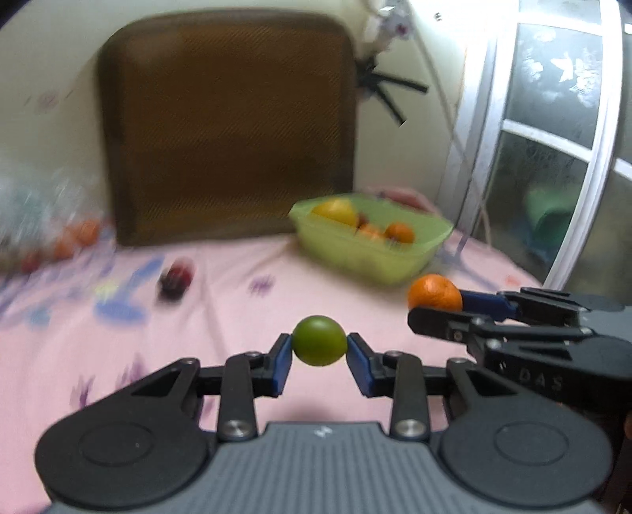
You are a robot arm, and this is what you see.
Could you tell me whether the green fruit would fit into a gap 0.05 metres wide? Reply YES or NO.
YES.
Give me the range from the camera to the green fruit. Tell me briefly.
Roughly 0.144 metres.
